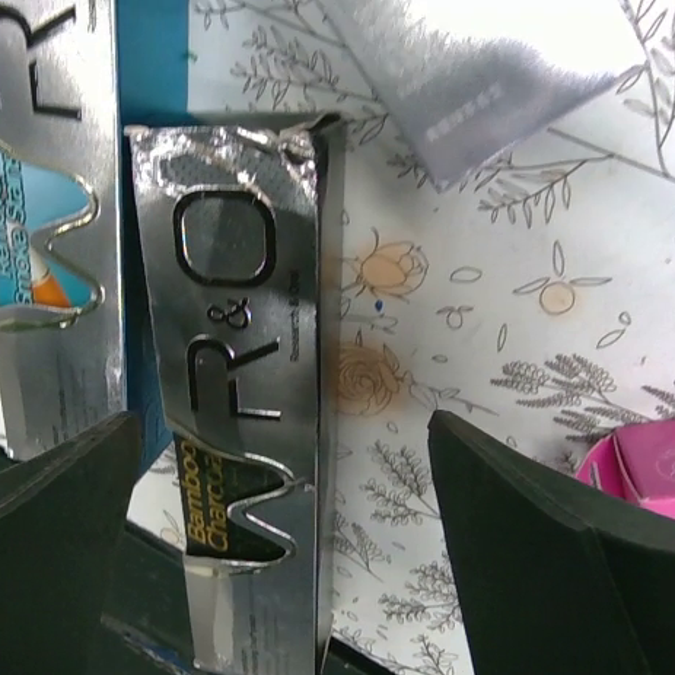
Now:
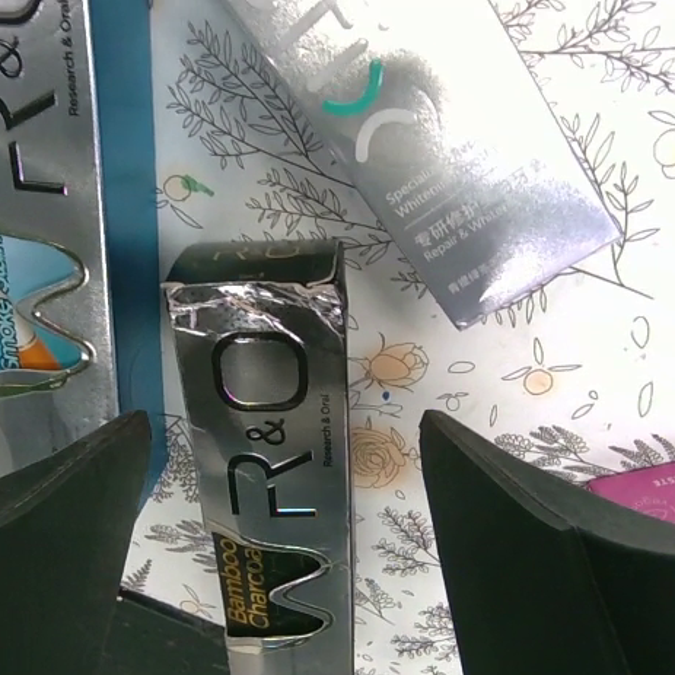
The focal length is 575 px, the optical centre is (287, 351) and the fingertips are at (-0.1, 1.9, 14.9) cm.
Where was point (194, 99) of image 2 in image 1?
out of view
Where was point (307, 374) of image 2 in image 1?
[275, 244]
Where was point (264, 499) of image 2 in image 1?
[224, 395]
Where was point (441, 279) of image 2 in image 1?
[416, 123]
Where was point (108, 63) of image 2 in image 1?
out of view
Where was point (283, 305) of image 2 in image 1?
[252, 157]
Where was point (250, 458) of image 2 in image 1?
[211, 344]
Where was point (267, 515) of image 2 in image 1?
[227, 414]
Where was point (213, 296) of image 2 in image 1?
[178, 144]
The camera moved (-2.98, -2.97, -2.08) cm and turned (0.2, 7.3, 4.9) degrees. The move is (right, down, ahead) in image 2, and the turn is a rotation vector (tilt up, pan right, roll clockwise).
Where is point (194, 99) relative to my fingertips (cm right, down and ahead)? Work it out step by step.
Match in image 1: out of view, so can't triangulate
Estimated depth ≈ 16.5 cm
Right of the camera = (x - centre x) * depth / focal length = (194 - 287) * 16.5 / 575 = -2.7 cm
Down from the camera = (y - centre y) * depth / focal length = (99 - 351) * 16.5 / 575 = -7.2 cm
From the fingertips = (right, down, depth) - fingertips = (-2.7, -7.2, 16.5) - (-0.1, 1.9, 14.9) = (-2.6, -9.1, 1.6) cm
If I closed now, would that point be between the fingertips? no
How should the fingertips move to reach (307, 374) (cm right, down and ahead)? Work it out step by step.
Match in image 1: (275, 244)
Lens distortion: small
With the camera's turn undone = (275, 244) rotated by (-0.2, -7.3, -4.9) degrees = (192, 249)
Disparity in y = 249 - 374 = -125 px
Pixels from centre = 249 - 351 = -102 px
Depth = (focal length * move down - pixels from centre * move ahead) / disparity = (575 * (-2.97) - (-102) * (-2.08)) / (-125) = (-1707.75 - 212.16) / (-125) = -1919.91 / (-125) = 15.4 cm
Right of the camera = (x - centre x) * depth / focal length = (307 - 287) * 15.4 / 575 = 0.5 cm
Down from the camera = (y - centre y) * depth / focal length = (374 - 351) * 15.4 / 575 = 0.6 cm
From the fingertips = (right, down, depth) - fingertips = (0.5, 0.6, 15.4) - (-0.1, 1.9, 14.9) = (0.6, -1.3, 0.5) cm
If I closed now, would that point be between the fingertips? maybe
